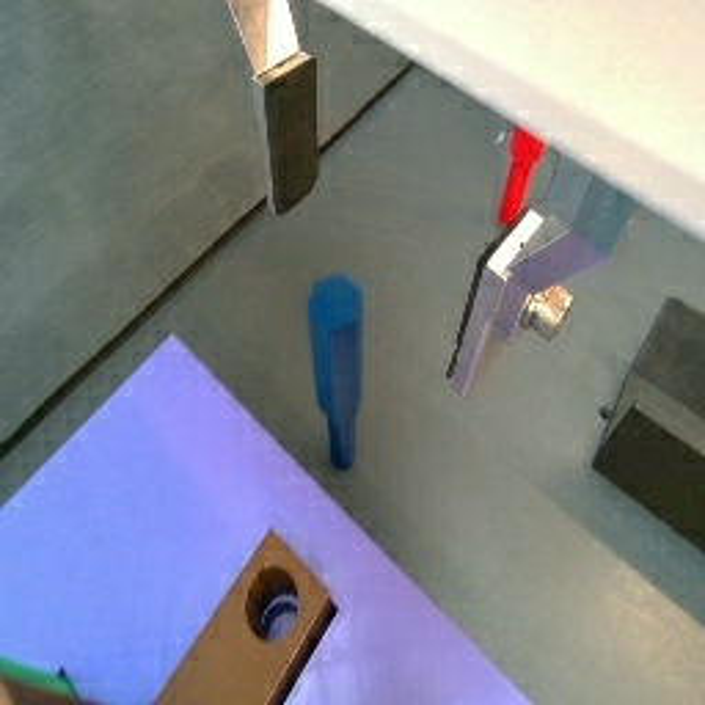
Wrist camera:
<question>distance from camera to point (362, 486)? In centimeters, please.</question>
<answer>I'd estimate 24.1 centimetres.</answer>
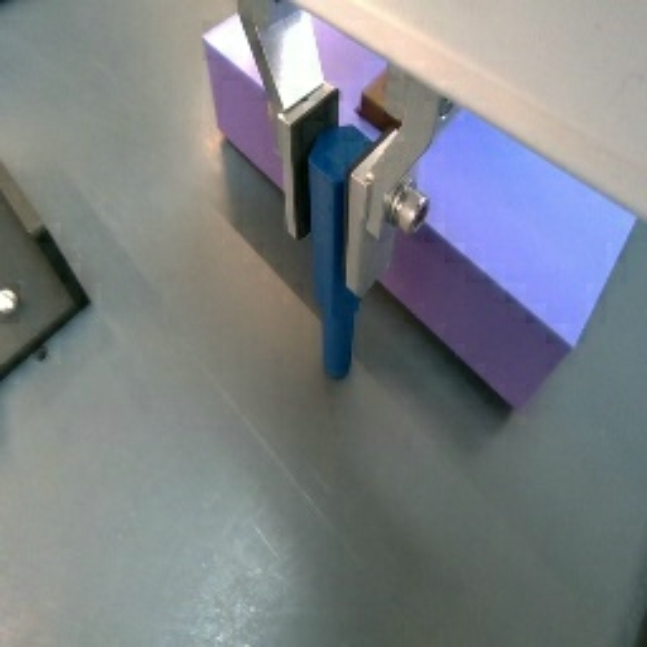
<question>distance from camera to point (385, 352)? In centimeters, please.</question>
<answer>I'd estimate 21.2 centimetres.</answer>
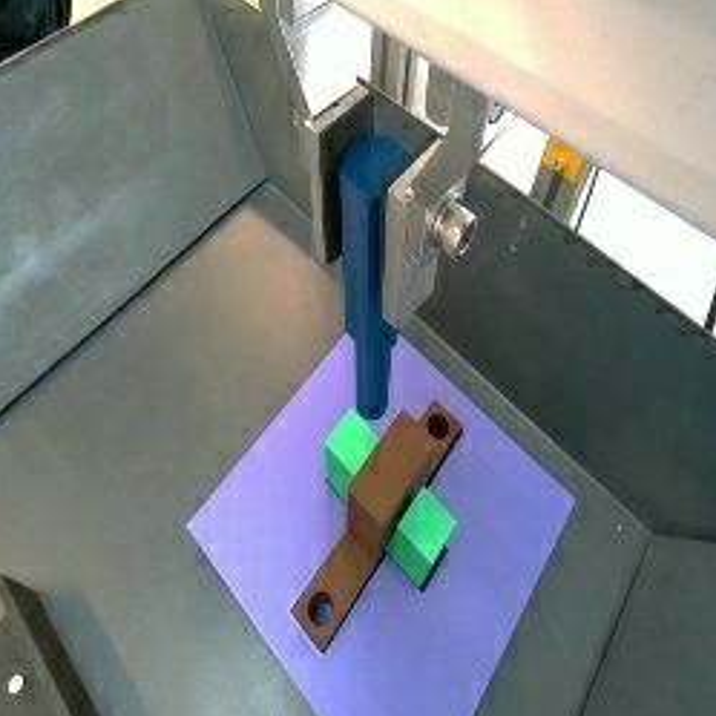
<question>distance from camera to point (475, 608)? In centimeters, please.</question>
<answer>I'd estimate 34.1 centimetres.</answer>
